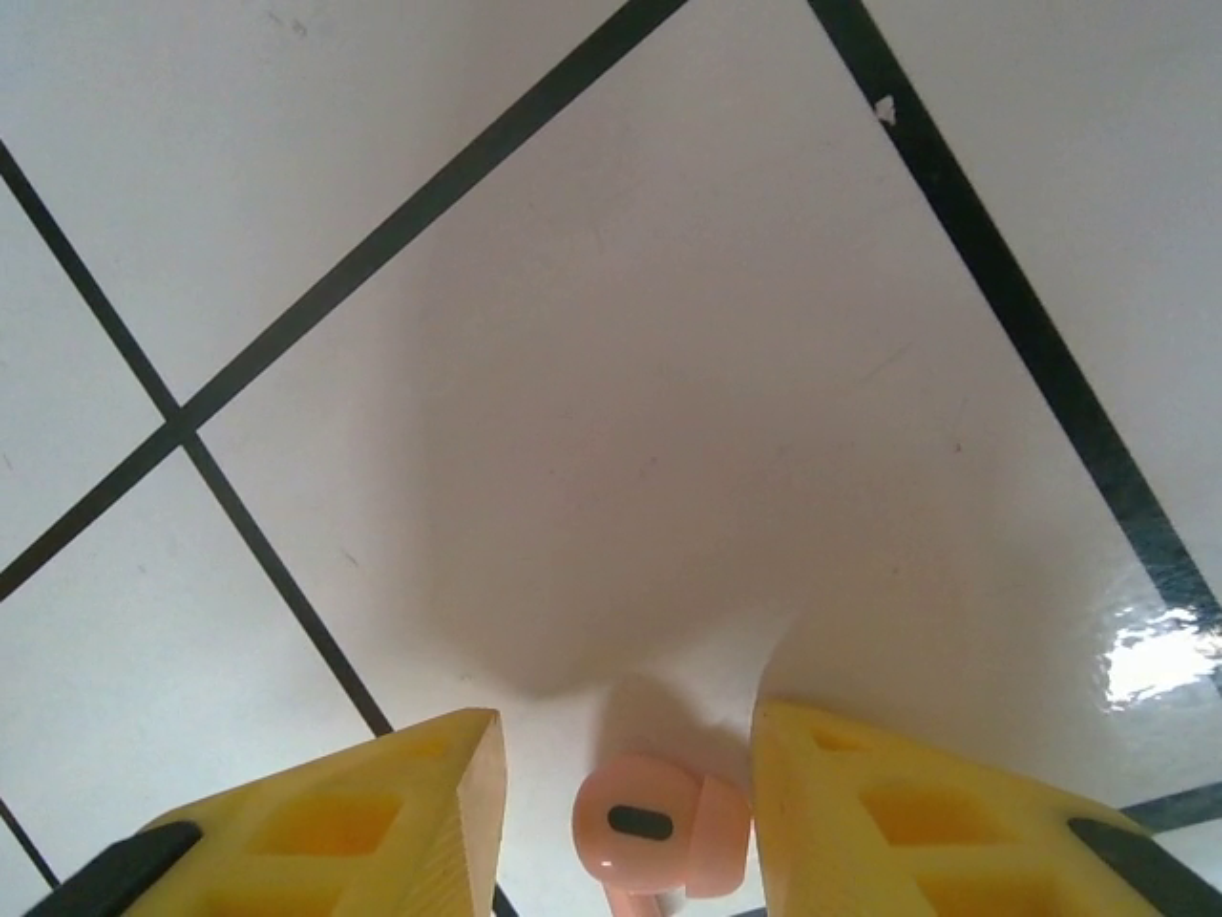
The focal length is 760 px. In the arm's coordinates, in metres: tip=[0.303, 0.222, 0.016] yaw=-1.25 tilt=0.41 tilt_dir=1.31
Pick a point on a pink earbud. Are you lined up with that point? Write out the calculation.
Pink earbud: at (659, 830)
Going straight down, the gripper lands at: (636, 728)
Error right in the image ~ 0.005 m
Error up in the image ~ -0.011 m
Image right, in the arm's axes = (cos(yaw), sin(yaw)) = (cos(-1.25), sin(-1.25)) = (0.315, -0.949)
Image up, in the arm's axes = (-sin(yaw), cos(yaw)) = (0.949, 0.315)
Move = error right * image right + error up * image up = 0.005 * (0.315, -0.949) + (-0.011) * (0.949, 0.315) = (-0.009, -0.008) m
Goal = tip + move = (0.303, 0.222) + (-0.009, -0.008) = (0.294, 0.214) m
Distance to move = sqrt((-0.009)**2 + (-0.008)**2) = 0.012 m
Lined up (within 0.02 m)? 0.012 < 0.02, so yes
